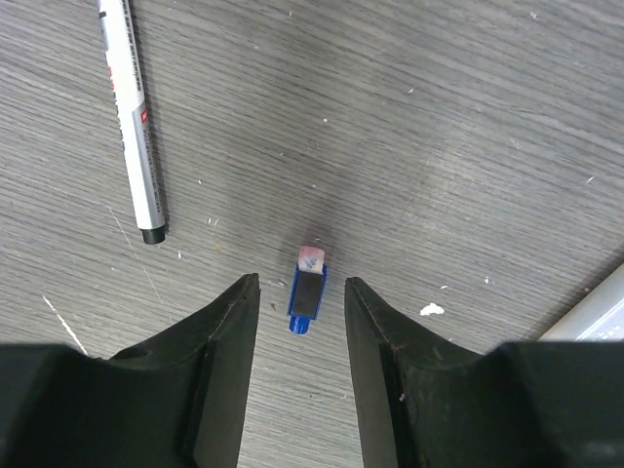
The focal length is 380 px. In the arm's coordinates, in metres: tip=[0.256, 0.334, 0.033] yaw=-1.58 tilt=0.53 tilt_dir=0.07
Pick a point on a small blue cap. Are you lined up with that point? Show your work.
Small blue cap: pixel (299, 324)
Going straight down, the gripper lands at: (303, 267)
Error right in the image ≈ -0.002 m
Error up in the image ≈ -0.027 m
Image right, in the arm's axes = (cos(yaw), sin(yaw)) = (cos(-1.58), sin(-1.58)) = (-0.009, -1.000)
Image up, in the arm's axes = (-sin(yaw), cos(yaw)) = (1.000, -0.009)
Move = error right * image right + error up * image up = -0.002 * (-0.009, -1.000) + (-0.027) * (1.000, -0.009) = (-0.027, 0.002) m
Goal = tip + move = (0.256, 0.334) + (-0.027, 0.002) = (0.229, 0.336) m
Length of the move = sqrt((-0.027)^2 + 0.002^2) = 0.027 m
Lined up (within 0.02 m)? 0.027 >= 0.02, so no
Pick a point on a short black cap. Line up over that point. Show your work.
Short black cap: pixel (152, 236)
Going straight down, the gripper lands at: (303, 267)
Error right in the image ≈ -0.062 m
Error up in the image ≈ 0.015 m
Image right, in the arm's axes = (cos(yaw), sin(yaw)) = (cos(-1.58), sin(-1.58)) = (-0.009, -1.000)
Image up, in the arm's axes = (-sin(yaw), cos(yaw)) = (1.000, -0.009)
Move = error right * image right + error up * image up = -0.062 * (-0.009, -1.000) + 0.015 * (1.000, -0.009) = (0.016, 0.062) m
Goal = tip + move = (0.256, 0.334) + (0.016, 0.062) = (0.272, 0.396) m
Length of the move = sqrt(0.016^2 + 0.062^2) = 0.064 m
Lined up to begin with (within 0.02 m)? 0.064 >= 0.02, so no
